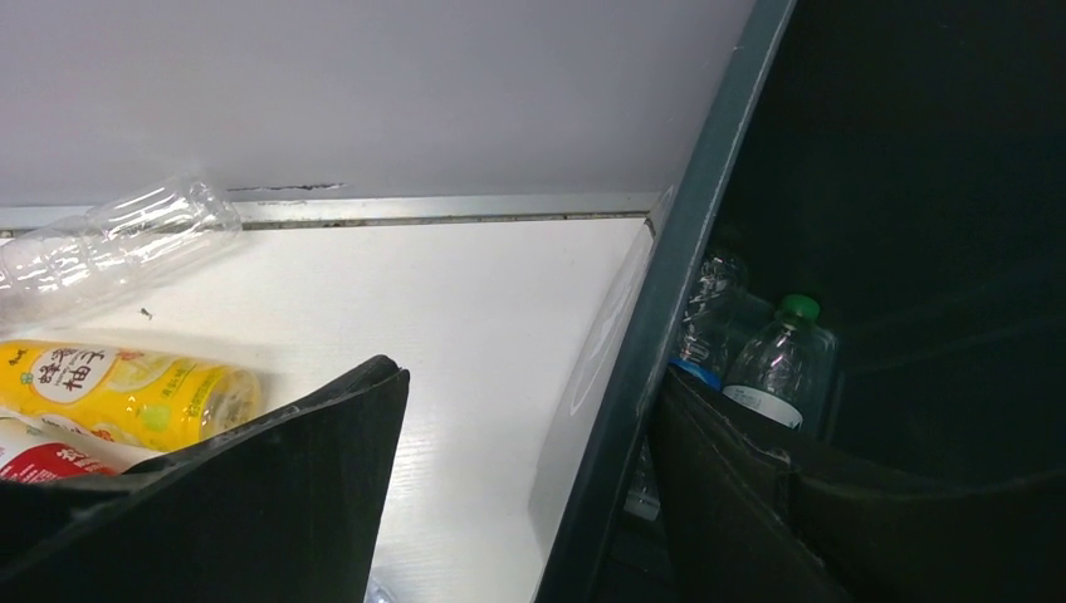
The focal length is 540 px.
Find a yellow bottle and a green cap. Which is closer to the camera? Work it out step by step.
Yellow bottle: at (153, 401), depth ≈ 35.6 cm
Green cap: at (797, 304), depth ≈ 46.2 cm
Compare the depths: 35.6 < 46.2
Closer: yellow bottle
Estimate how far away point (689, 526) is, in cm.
10.3
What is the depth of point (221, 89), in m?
0.354
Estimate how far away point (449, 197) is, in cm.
50.4
